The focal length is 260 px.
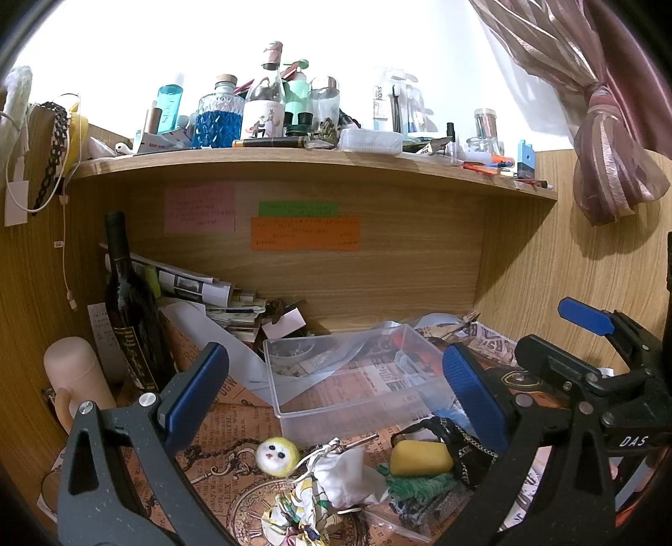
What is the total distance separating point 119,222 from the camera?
0.695ft

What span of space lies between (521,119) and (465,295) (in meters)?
0.459

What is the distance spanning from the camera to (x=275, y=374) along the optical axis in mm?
394

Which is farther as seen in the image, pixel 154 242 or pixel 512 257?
pixel 512 257

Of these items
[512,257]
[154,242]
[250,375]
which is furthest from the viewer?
[512,257]

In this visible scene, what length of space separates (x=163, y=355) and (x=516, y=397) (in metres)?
0.349

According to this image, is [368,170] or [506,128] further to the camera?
[506,128]

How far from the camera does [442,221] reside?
522 mm

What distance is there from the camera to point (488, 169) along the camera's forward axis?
292mm

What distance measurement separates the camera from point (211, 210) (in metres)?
0.424

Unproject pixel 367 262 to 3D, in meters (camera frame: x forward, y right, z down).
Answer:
(0.512, 0.063, -0.019)

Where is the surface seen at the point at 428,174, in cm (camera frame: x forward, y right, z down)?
(27.1, 10.7, -11.2)

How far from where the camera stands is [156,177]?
0.940ft

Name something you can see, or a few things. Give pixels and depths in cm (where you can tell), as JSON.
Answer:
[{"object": "yellow sponge", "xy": [420, 458], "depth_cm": 18.6}, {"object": "shelf", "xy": [311, 161], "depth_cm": 24.2}, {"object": "dark wine bottle", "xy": [129, 303], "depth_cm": 22.8}, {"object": "small yellow-headed doll", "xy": [275, 453], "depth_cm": 21.7}, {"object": "pink cup", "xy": [75, 378]}, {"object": "clear plastic box", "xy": [357, 378]}]

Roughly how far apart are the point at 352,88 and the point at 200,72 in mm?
326

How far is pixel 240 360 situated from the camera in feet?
1.170

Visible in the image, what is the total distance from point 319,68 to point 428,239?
0.437m

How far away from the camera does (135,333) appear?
22.7 centimetres
